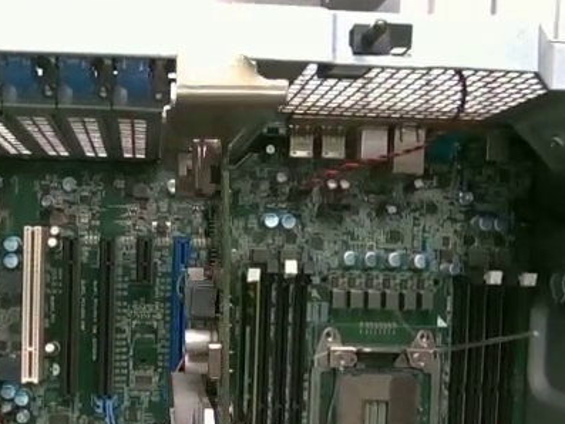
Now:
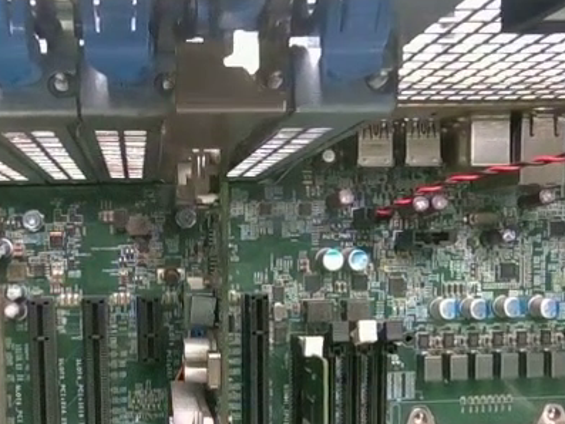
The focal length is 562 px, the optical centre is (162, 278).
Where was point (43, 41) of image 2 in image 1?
[96, 70]
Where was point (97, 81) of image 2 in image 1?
[122, 93]
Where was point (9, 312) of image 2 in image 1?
[50, 243]
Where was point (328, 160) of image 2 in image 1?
[269, 152]
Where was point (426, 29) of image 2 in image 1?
[297, 72]
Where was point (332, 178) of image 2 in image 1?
[273, 165]
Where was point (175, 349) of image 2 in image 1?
[163, 278]
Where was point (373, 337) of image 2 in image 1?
[294, 271]
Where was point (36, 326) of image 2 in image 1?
[68, 254]
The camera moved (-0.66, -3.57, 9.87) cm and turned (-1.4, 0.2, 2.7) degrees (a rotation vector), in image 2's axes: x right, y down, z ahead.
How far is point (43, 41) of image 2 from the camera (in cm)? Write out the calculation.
In image 1: (96, 70)
Lens distortion: small
Corrected for the turn = (96, 70) rotated by (1.4, -0.2, -2.7) degrees = (83, 58)
Parallax in x = 83 - 43 = 40 px
Pixels from centre = 83 - 162 = -79 px
Depth = (focal length * move right - pixels from centre * move ahead) / parallax = (562 * (-0.66) - (-79) * 9.87) / 40 = (-370.92 - (-779.73)) / 40 = 408.81 / 40 = 10.2 cm
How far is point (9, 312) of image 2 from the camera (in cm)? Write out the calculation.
In image 1: (50, 243)
Lens distortion: small
Corrected for the turn = (50, 243) rotated by (1.4, -0.2, -2.7) degrees = (46, 235)
Parallax in y = 235 - 312 = -77 px
Pixels from centre = 235 - 278 = -43 px
Depth = (focal length * move down - pixels from centre * move ahead) / parallax = (562 * (-3.57) - (-43) * 9.87) / (-77) = (-2006.34 - (-424.41)) / (-77) = -1581.93 / (-77) = 20.5 cm
